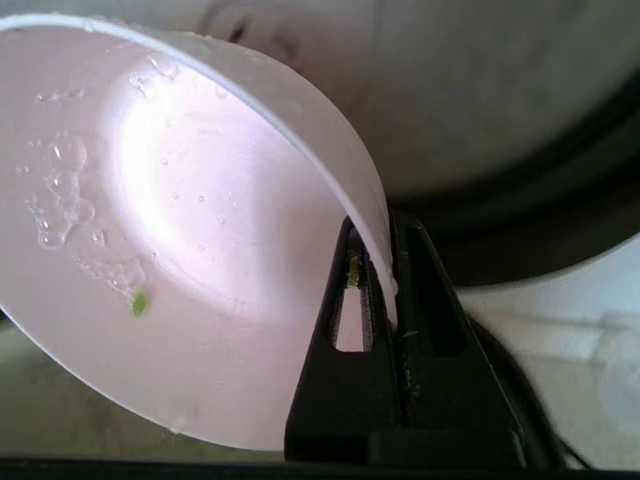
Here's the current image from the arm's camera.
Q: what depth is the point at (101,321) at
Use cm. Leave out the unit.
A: 19.4
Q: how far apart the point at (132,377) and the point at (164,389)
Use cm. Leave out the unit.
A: 1.4
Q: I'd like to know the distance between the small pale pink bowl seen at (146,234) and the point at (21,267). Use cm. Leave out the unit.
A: 4.9
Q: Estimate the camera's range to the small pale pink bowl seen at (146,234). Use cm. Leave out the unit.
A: 20.4
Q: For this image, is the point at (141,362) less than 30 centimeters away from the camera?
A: yes
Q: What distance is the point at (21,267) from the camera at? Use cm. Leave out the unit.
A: 17.7
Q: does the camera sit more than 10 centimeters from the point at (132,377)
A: yes
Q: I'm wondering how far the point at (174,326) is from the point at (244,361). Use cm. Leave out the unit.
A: 3.8
